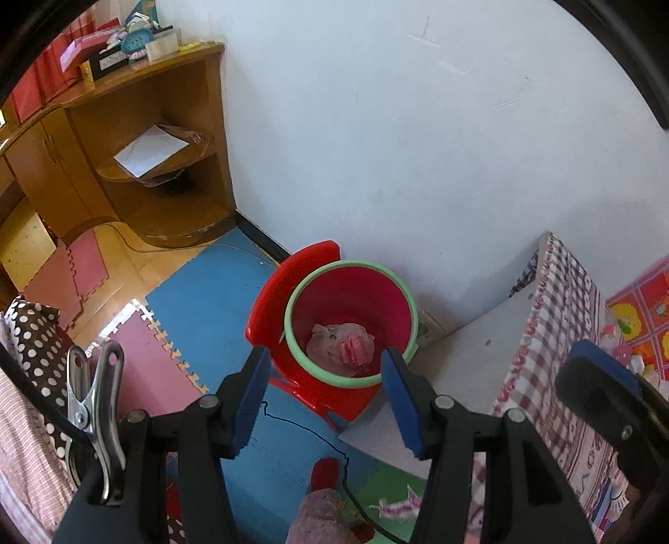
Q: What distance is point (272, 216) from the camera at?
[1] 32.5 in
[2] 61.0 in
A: 1
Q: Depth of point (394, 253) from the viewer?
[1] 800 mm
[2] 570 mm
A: 2
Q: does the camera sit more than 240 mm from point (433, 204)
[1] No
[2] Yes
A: 2
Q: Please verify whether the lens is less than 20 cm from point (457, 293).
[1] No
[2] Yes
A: 1
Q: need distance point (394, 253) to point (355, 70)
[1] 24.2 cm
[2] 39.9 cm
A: 2
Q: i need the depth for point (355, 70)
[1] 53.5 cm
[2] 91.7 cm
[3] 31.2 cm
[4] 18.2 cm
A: 3
